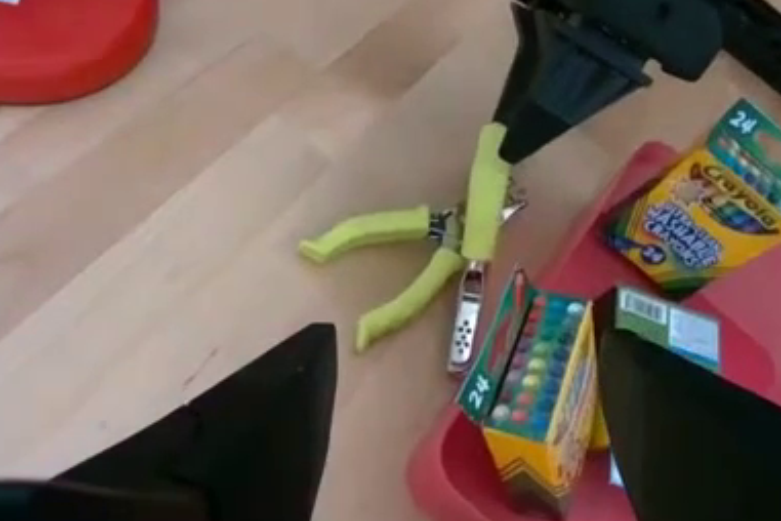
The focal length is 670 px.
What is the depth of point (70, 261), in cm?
32.2
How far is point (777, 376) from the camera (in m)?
0.441
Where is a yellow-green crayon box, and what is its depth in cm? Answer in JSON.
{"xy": [728, 204], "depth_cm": 37.4}
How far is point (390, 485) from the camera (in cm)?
32.7
